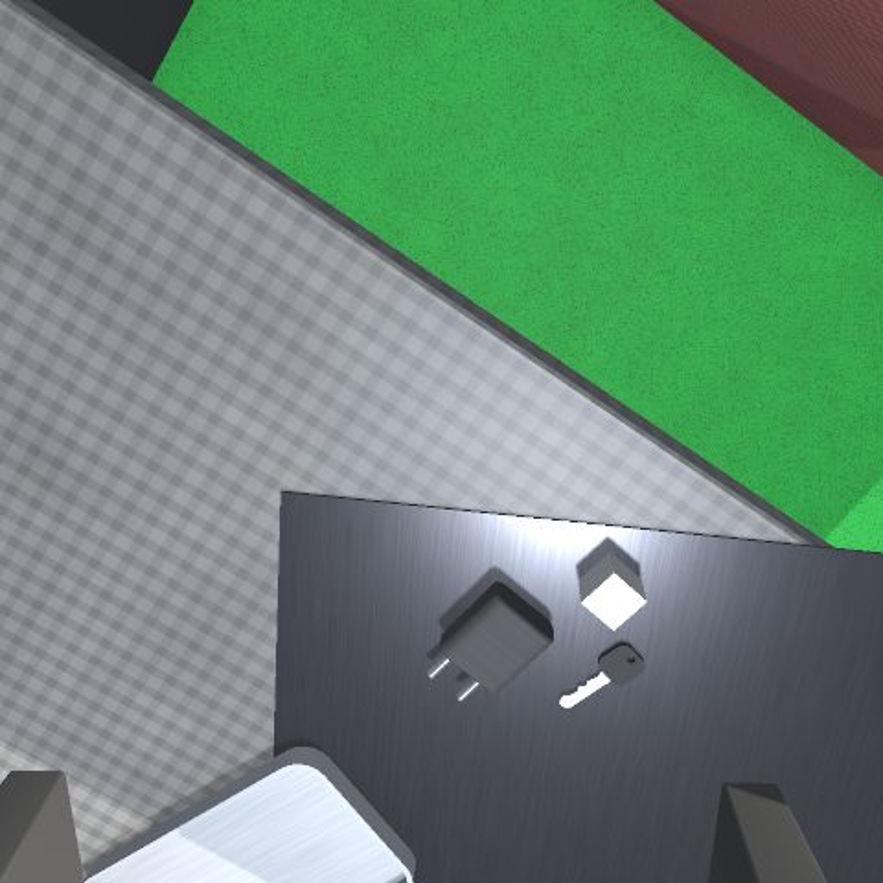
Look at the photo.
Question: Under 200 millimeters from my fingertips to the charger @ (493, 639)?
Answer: no

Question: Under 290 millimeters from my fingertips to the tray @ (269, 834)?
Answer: no

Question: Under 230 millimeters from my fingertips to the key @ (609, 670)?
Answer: no

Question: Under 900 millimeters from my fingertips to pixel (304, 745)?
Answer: yes

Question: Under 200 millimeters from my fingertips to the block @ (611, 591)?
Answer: no

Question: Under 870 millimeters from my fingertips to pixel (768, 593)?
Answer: yes

